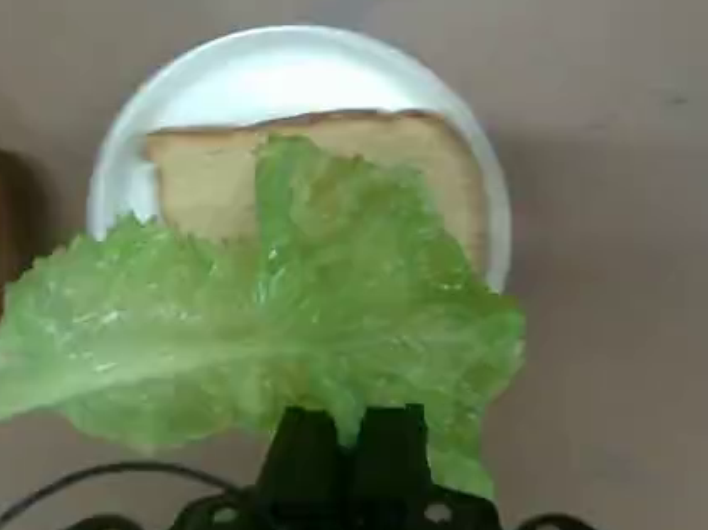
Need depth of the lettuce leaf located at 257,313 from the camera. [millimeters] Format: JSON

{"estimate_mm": 156}

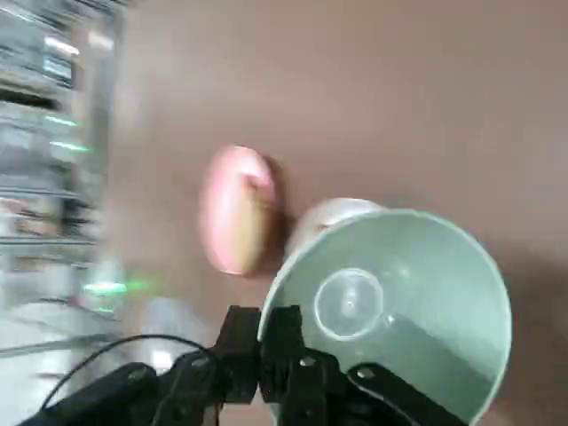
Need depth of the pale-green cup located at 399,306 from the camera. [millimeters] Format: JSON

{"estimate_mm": 185}

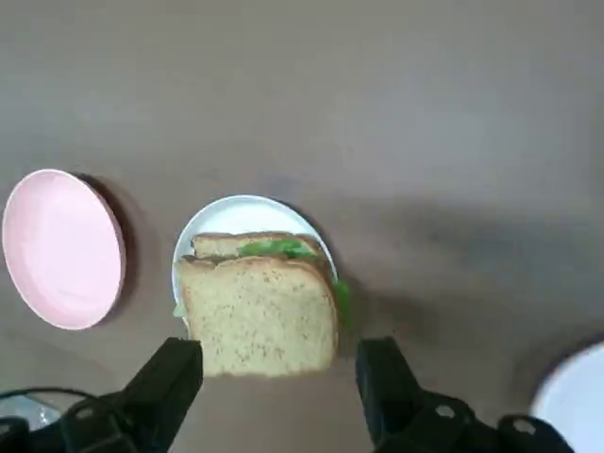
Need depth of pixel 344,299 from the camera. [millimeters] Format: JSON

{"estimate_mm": 340}

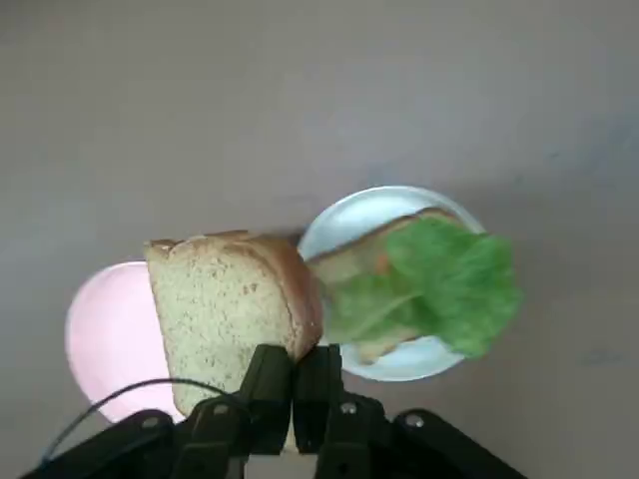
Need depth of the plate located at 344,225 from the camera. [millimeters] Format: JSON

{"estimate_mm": 365}

